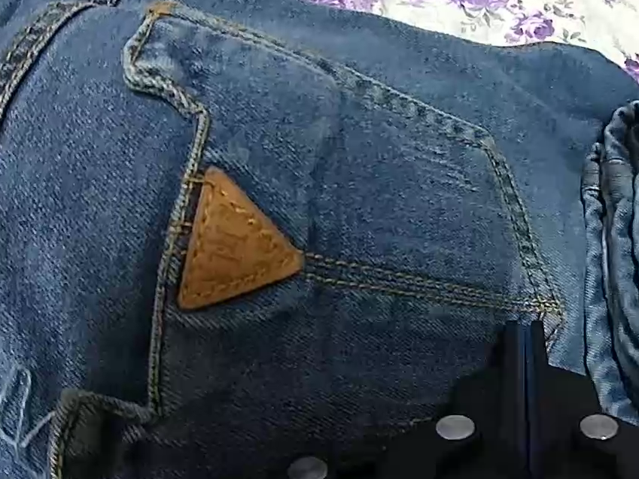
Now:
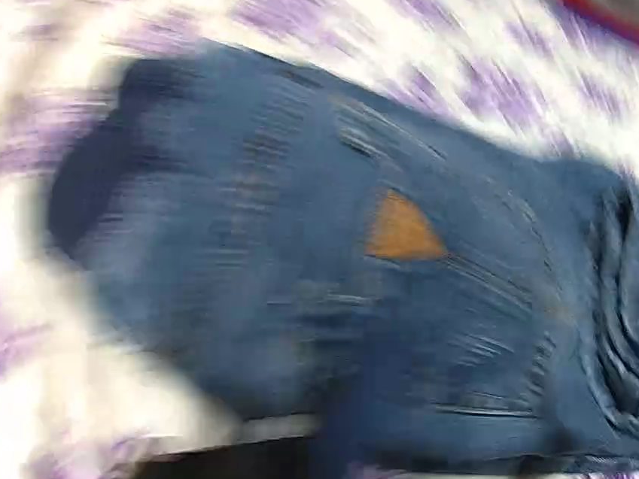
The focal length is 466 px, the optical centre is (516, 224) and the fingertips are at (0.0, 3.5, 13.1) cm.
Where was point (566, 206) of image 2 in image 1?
[550, 126]
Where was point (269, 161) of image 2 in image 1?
out of view
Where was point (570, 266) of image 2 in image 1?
[560, 224]
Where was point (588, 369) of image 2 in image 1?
[601, 385]
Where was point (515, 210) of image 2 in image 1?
[466, 147]
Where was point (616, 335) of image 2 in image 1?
[636, 317]
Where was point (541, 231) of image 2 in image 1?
[511, 176]
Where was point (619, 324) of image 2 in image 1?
out of view
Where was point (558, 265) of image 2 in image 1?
[540, 228]
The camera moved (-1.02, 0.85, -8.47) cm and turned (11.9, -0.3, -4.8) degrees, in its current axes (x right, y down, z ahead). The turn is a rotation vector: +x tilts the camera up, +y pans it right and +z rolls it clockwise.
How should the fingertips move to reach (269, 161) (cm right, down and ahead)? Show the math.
In image 1: out of view, so can't triangulate
Estimated depth ≈ 12.5 cm
Right of the camera ≈ -7.4 cm
Down from the camera ≈ -1.9 cm
Offset = (right, down, depth) - fingertips = (-7.4, -1.9, 12.5) - (0.0, 3.5, 13.1) = (-7.4, -5.4, -0.6) cm
If I closed now, would that point be between the fingertips? no
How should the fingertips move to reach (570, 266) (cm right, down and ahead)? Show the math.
In image 1: (560, 224)
Lens distortion: small
Without the rotation = (560, 224) rotated by (-11.9, 0.3, 4.8) degrees = (559, 326)
Shift in y = 326 - 266 = 60 px
Pixels from centre = 326 - 224 = 102 px
Depth = (focal length · move down - pixels from centre · move ahead) / shift = (466 · 0.85 - 102 · (-8.47)) / 60 = (396.1 - (-863.94)) / 60 = 1260.04 / 60 = 21.0 cm
Right of the camera = (x - centre x) · depth / focal length = (570 - 516) · 21.0 / 466 = 2.4 cm
Down from the camera = (y - centre y) · depth / focal length = (266 - 224) · 21.0 / 466 = 1.9 cm
Offset = (right, down, depth) - fingertips = (2.4, 1.9, 21.0) - (0.0, 3.5, 13.1) = (2.4, -1.6, 7.9) cm
If I closed now, would that point be between the fingertips? no
